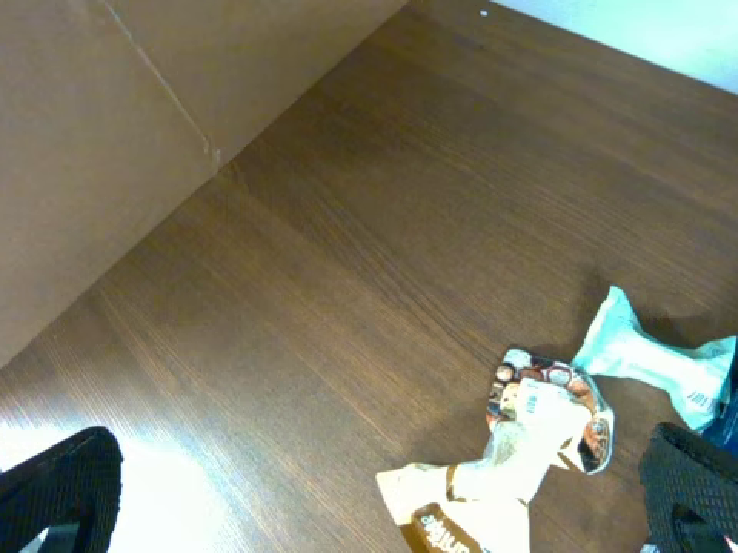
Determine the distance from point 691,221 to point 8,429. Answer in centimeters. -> 73.2 cm or so.
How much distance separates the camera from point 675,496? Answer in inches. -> Point 675,496 sits about 3.2 in away.
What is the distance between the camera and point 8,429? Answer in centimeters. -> Around 54.6 cm.
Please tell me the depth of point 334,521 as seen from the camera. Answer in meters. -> It's roughly 0.426 m from the lens.
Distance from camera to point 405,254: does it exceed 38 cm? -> yes
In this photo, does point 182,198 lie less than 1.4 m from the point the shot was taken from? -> yes
